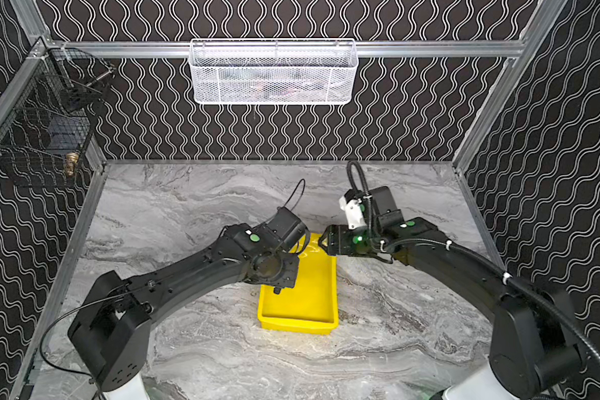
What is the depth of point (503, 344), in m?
0.471
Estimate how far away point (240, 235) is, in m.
0.609
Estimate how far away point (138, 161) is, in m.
1.266
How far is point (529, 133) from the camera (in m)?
0.949
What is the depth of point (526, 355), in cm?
44.7
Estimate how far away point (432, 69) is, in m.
1.016
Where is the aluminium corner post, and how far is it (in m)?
(518, 68), 0.972 m
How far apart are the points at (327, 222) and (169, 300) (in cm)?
67.0
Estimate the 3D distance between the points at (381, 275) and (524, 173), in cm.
44.2
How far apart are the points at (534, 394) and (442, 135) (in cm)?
89.5
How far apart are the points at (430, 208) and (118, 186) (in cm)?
94.6
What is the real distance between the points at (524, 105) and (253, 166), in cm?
75.1
